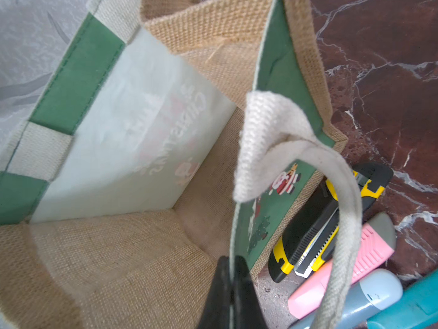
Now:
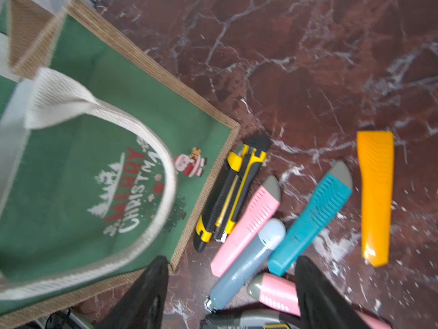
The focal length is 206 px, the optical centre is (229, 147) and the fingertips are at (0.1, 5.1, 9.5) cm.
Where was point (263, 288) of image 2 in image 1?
out of view
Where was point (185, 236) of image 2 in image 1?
[263, 258]
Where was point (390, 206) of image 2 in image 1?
out of view
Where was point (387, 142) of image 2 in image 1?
out of view
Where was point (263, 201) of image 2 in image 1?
[370, 244]
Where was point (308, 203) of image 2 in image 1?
out of view
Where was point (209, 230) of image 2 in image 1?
[292, 262]
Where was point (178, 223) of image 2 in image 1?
[258, 243]
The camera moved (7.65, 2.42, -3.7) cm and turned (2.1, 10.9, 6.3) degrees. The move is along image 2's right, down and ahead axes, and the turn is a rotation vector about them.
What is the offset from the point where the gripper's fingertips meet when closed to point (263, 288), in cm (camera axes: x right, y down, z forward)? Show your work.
In image 1: out of view, so can't triangulate
Estimated depth ~ 26.5 cm
Right of the camera ~ 4.4 cm
Down from the camera ~ 16.9 cm
Offset = (right, down, depth) - fingertips = (4.4, 16.9, 26.5) - (0.1, 5.1, 9.5) = (4.3, 11.8, 17.0) cm
Between the fingers? no
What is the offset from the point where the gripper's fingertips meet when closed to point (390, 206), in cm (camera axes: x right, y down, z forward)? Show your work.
In image 1: out of view, so can't triangulate
Estimated depth ~ 22.5 cm
Right of the camera ~ 17.6 cm
Down from the camera ~ 6.0 cm
Offset = (right, down, depth) - fingertips = (17.6, 6.0, 22.5) - (0.1, 5.1, 9.5) = (17.5, 0.9, 13.0) cm
Between the fingers? no
